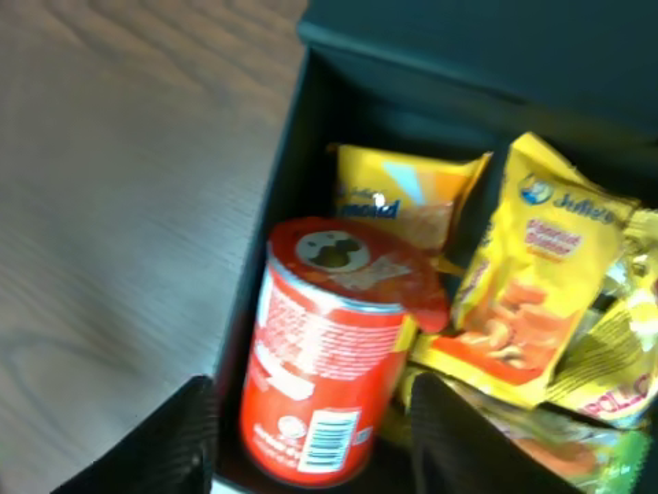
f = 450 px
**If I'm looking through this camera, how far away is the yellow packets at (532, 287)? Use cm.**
19.4 cm

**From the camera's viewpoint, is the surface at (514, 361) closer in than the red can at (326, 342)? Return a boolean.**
false

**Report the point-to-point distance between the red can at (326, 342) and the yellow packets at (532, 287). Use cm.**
9.5 cm

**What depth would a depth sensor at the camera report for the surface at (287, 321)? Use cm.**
16.4 cm

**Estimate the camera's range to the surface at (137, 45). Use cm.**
25.1 cm

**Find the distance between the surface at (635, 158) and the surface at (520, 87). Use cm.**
6.1 cm

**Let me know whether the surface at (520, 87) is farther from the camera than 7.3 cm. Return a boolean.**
true

